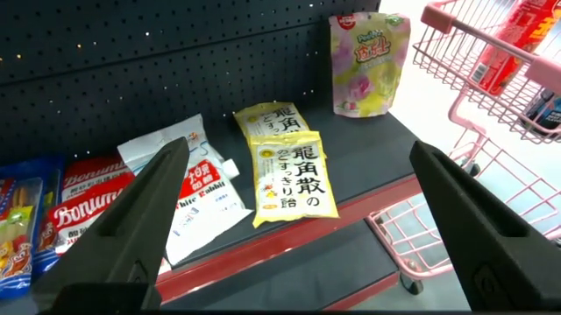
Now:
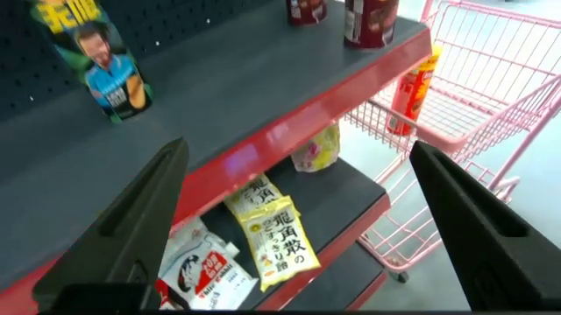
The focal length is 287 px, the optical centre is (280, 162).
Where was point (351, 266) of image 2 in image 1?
[359, 255]
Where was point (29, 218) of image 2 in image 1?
out of view
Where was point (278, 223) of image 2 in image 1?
[297, 156]
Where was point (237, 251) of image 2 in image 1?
[236, 173]
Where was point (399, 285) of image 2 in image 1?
[408, 296]
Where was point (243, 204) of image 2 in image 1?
[259, 126]
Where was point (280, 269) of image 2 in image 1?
[284, 206]
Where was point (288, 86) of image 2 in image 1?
out of view
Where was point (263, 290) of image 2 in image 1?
[255, 224]
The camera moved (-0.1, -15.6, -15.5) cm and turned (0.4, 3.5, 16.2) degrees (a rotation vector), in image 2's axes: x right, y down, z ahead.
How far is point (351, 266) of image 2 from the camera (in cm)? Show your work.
Same point in image 1: (359, 255)
Lens distortion: small
With the camera's turn undone = (359, 255) rotated by (-0.4, -3.5, -16.2) degrees = (363, 233)
Shift in y = 233 - 266 = -33 px
Pixels from centre = 233 - 162 = 71 px
Depth = (focal length * move down - pixels from centre * move ahead) / shift = (287 * (-15.6) - 71 * (-15.5)) / (-33) = (-4477.2 - (-1100.5)) / (-33) = -3376.7 / (-33) = 102.3 cm
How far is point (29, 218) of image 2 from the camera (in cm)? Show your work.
Same point in image 1: out of view, so can't triangulate
Estimated depth: about 27.5 cm
